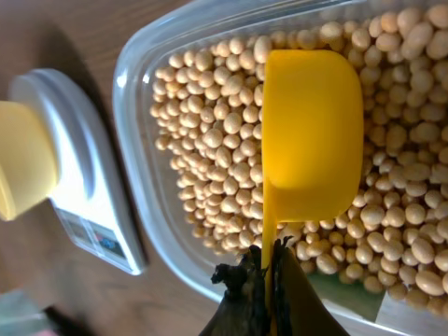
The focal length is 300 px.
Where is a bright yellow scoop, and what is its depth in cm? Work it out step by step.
Pixel: (313, 112)
Opposite edges: (262, 159), (361, 159)
Size in pixels = 361 − 262 = 99 px
True size ≈ 3.1 cm
Depth = focal length × true size ÷ size in pixels = 300 × 3.1 ÷ 99 = 9.4 cm
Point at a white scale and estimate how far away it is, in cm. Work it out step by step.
Pixel: (89, 200)
Opposite edges: (38, 69), (119, 267)
Size in pixels = √((119 − 38)² + (267 − 69)²) = 214 px
True size ≈ 21.9 cm
Depth = focal length × true size ÷ size in pixels = 300 × 21.9 ÷ 214 = 30.7 cm
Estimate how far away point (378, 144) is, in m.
0.10
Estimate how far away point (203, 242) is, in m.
0.15
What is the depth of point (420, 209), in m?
0.10
